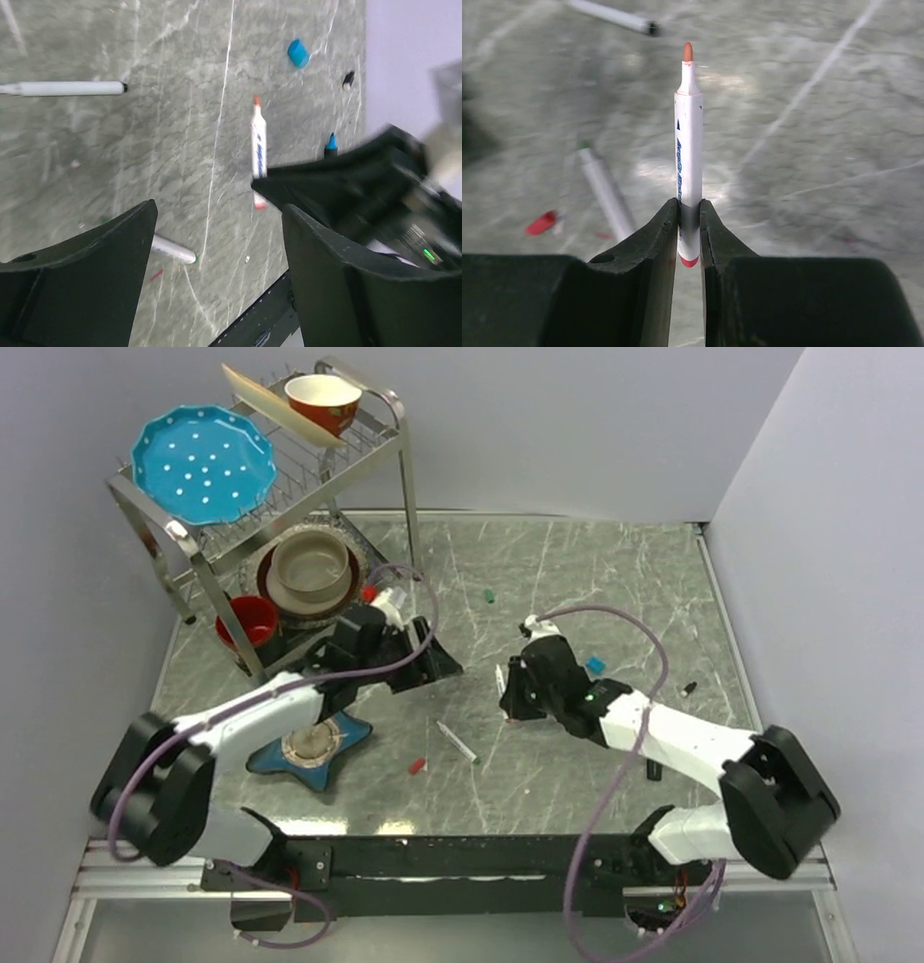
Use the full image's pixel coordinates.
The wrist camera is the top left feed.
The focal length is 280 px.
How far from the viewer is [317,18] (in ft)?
1.40

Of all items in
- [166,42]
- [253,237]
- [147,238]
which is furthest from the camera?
[253,237]

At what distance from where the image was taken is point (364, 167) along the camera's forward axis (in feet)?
0.65

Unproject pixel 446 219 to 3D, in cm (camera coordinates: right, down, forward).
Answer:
(14.9, 3.0, 19.3)

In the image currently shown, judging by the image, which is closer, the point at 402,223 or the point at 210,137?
the point at 402,223

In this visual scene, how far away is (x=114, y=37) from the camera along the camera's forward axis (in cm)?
21.8

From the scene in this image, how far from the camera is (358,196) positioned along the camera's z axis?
0.20 meters

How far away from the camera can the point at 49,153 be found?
19.6 centimetres

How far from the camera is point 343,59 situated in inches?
19.93

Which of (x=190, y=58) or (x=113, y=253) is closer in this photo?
(x=113, y=253)

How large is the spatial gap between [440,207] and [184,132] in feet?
0.71

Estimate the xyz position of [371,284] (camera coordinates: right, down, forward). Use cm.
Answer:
(2.8, 2.1, 5.5)

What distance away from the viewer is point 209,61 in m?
0.29

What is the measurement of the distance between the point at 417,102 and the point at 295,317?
0.50 metres

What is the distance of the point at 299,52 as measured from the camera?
1.247ft

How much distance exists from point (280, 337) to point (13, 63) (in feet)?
1.60
